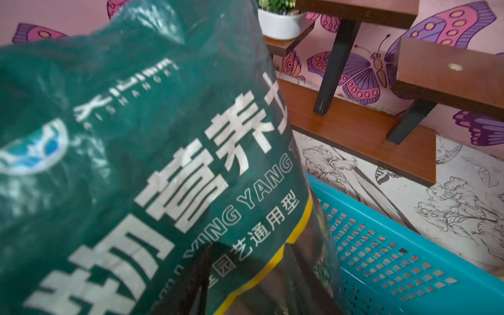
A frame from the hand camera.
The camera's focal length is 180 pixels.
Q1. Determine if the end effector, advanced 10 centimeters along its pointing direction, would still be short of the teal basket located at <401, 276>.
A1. nope

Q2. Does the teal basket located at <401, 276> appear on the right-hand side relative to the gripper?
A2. yep

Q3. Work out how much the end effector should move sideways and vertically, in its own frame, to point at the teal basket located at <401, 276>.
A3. 17.8 centimeters right; 12.1 centimeters down

